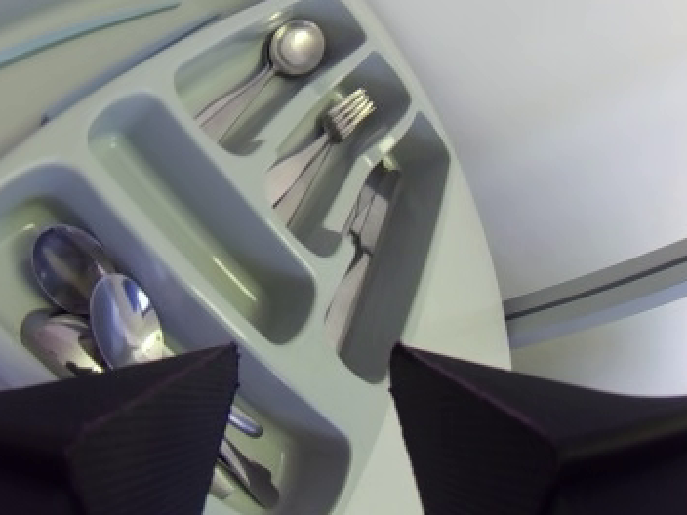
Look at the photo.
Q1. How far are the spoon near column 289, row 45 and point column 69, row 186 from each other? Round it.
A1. ~9 in

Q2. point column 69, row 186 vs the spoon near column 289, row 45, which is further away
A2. the spoon near column 289, row 45

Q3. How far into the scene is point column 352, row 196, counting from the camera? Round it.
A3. ~12 in

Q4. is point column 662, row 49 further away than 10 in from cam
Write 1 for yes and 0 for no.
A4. 1

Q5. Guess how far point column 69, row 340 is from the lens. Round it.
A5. ~5 in

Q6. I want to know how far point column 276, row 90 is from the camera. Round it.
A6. ~12 in

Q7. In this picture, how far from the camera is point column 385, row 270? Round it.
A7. ~12 in

